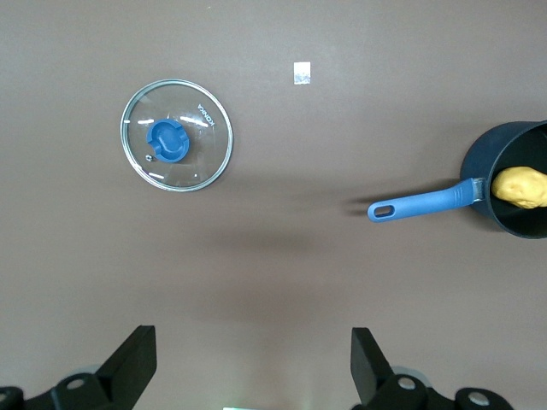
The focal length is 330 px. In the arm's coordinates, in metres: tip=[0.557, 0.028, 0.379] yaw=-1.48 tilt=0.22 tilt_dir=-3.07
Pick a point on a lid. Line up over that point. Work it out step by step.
Lid: pixel (175, 135)
Spot straight below the gripper: (269, 174)
Gap right in the image ≈ -0.130 m
Gap up in the image ≈ 0.069 m
Image right, in the arm's axes = (cos(yaw), sin(yaw)) = (cos(-1.48), sin(-1.48)) = (0.091, -0.996)
Image up, in the arm's axes = (-sin(yaw), cos(yaw)) = (0.996, 0.091)
Move = gap right × image right + gap up × image up = -0.130 × (0.091, -0.996) + 0.069 × (0.996, 0.091) = (0.057, 0.136) m
Target = tip + move = (0.557, 0.028) + (0.057, 0.136) = (0.614, 0.164) m
Distance to move = √(0.057² + 0.136²) = 0.147 m
Lined up before moving (within 0.02 m)? 0.147 ≥ 0.02, so no
